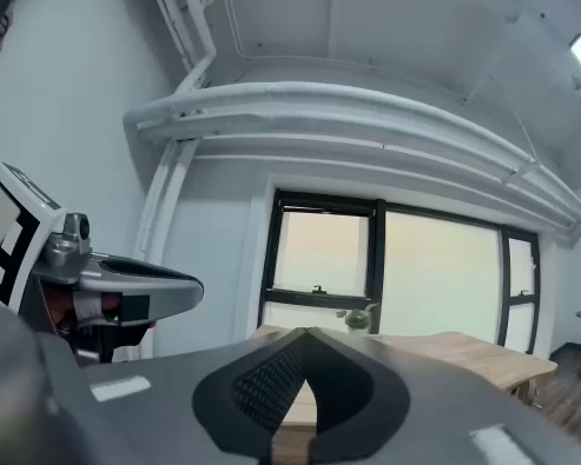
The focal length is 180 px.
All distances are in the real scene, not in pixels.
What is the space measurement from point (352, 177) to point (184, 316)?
1559 millimetres

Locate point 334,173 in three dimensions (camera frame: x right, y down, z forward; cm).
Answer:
(30.8, -43.1, 124.8)

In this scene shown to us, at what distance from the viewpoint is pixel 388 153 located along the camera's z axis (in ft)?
3.86

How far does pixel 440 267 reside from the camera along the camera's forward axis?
1.28 metres

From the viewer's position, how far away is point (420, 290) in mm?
1262

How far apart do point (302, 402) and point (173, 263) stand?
125.9 cm

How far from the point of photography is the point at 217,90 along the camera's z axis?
88.1 centimetres

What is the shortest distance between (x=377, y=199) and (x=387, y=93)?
2.844 ft

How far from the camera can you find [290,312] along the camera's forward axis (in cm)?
135.9

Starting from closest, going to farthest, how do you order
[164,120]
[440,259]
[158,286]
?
[158,286] → [164,120] → [440,259]

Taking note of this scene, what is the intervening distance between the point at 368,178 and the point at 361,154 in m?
0.20

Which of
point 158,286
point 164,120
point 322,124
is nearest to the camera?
point 158,286

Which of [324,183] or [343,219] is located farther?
[343,219]

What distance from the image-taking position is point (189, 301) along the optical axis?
0.449ft

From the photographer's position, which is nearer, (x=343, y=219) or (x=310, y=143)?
(x=310, y=143)

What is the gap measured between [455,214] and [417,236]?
0.51m

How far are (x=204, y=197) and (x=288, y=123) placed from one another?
80.9cm

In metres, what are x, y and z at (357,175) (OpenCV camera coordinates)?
(0.480, -0.419, 1.224)

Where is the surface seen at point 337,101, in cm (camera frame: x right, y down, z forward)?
(23.2, -70.4, 82.8)

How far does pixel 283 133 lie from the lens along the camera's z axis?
3.586 feet

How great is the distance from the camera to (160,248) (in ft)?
3.58

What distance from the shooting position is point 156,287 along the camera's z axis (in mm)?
112

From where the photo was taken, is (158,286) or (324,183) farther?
(324,183)
